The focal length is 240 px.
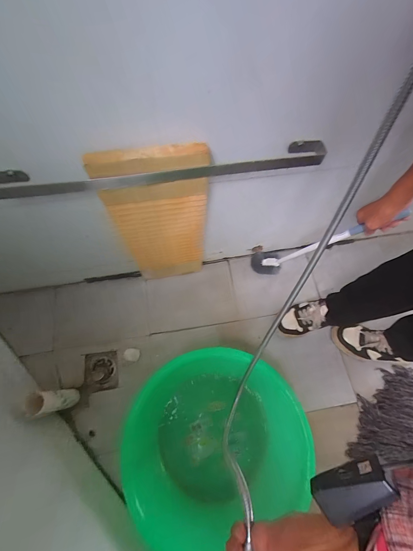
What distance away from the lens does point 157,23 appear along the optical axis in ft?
0.647

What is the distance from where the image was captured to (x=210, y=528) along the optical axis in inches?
21.44

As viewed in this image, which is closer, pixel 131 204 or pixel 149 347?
pixel 131 204

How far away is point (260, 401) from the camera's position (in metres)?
0.707

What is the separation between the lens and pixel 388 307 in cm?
53.7

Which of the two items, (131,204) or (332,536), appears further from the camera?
(131,204)

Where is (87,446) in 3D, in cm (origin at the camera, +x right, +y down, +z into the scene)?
(-33.1, 47.8, 64.9)

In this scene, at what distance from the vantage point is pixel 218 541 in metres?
0.530

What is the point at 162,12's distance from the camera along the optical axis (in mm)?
189

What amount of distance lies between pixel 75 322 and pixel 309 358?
76.9 centimetres

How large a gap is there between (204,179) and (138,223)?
0.588 feet

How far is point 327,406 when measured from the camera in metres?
0.707

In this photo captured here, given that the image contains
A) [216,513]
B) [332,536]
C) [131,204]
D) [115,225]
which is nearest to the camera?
[332,536]

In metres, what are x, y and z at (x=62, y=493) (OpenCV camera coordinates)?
(-0.344, 0.523, 0.555)

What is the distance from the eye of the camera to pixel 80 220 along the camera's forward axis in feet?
1.692

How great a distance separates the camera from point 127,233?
0.549m

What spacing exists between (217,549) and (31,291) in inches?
33.87

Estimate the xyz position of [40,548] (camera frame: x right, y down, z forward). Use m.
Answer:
(-0.329, 0.540, 0.458)

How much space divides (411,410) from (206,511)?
62.6 cm

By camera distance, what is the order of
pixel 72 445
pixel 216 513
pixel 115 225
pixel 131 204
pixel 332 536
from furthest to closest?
pixel 72 445
pixel 216 513
pixel 115 225
pixel 131 204
pixel 332 536

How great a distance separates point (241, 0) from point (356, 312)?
2.005ft

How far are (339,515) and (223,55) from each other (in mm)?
525

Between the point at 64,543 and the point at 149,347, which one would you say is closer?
the point at 64,543
